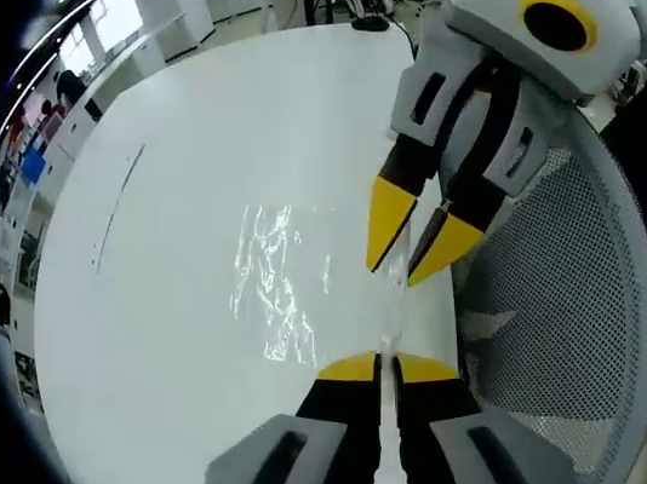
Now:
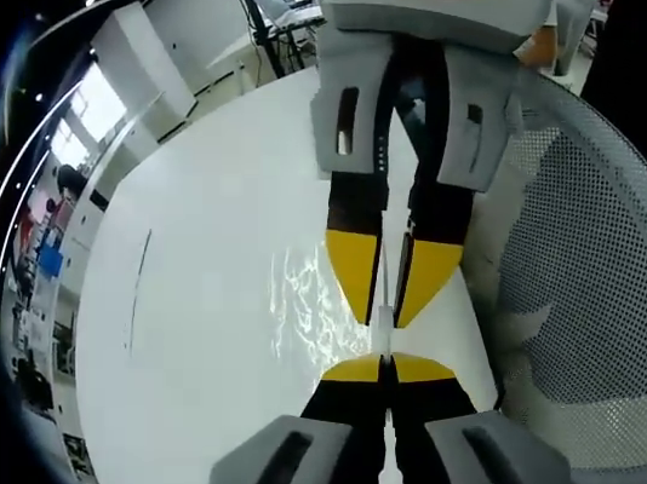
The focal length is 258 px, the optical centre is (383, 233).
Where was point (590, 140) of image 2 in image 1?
[598, 176]
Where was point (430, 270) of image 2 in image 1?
[452, 243]
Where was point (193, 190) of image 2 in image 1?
[198, 114]
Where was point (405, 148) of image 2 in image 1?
hidden
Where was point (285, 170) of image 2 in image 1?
[299, 115]
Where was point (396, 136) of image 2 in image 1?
hidden
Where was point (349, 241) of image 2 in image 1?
moved
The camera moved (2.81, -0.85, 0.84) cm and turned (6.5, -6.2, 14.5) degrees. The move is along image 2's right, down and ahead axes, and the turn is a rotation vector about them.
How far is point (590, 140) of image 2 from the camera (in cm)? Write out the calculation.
In image 1: (598, 176)
Lens distortion: too large to triangulate
Estimated depth ≈ 13.8 cm
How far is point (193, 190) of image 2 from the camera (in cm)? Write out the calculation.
In image 1: (198, 114)
Lens distortion: too large to triangulate
Estimated depth ≈ 42.4 cm
